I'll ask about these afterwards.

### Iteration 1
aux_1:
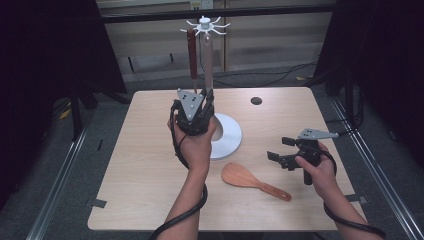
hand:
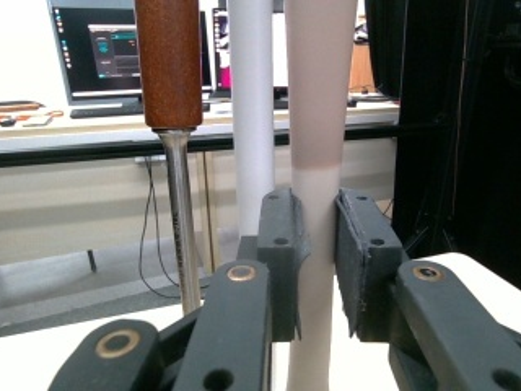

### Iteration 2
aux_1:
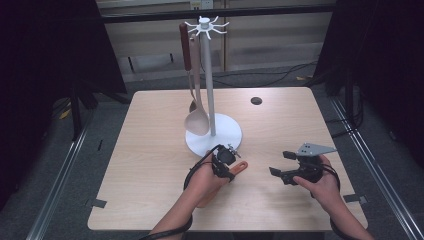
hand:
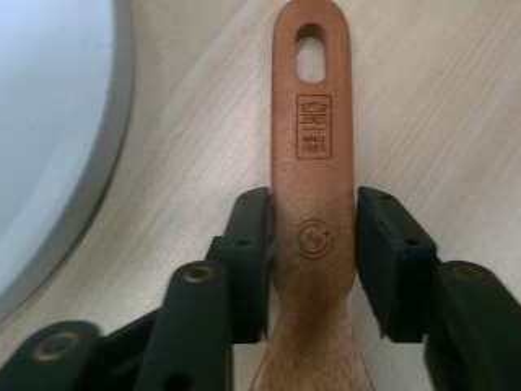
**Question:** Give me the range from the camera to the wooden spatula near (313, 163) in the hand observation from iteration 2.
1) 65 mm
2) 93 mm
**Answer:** 2


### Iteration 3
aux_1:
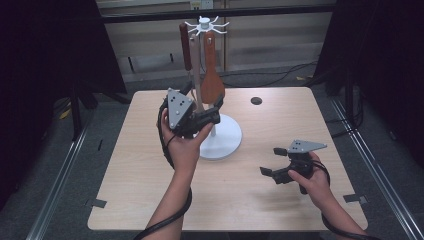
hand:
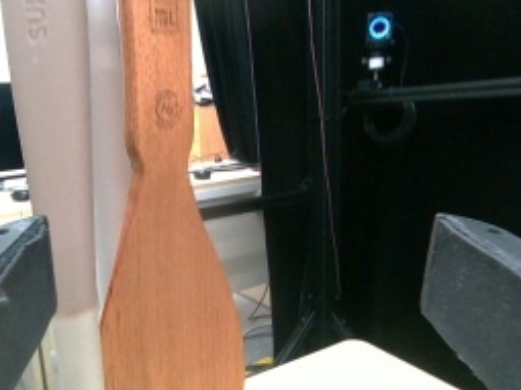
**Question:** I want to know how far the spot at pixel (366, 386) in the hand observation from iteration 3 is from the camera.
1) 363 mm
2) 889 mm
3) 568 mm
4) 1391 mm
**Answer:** 3

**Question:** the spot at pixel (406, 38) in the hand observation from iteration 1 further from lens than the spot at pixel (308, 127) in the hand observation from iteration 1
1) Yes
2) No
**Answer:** 1

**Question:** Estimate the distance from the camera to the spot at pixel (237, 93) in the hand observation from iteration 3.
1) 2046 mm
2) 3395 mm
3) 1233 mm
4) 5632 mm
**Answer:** 1

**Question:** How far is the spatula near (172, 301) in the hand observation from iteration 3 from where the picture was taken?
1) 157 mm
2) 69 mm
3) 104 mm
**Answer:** 1

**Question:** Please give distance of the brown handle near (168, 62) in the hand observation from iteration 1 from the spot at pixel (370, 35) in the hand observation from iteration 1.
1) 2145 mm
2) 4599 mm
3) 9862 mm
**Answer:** 1

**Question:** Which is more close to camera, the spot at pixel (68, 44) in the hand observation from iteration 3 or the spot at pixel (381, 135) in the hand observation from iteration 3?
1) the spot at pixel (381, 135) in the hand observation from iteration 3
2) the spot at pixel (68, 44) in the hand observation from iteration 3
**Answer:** 2

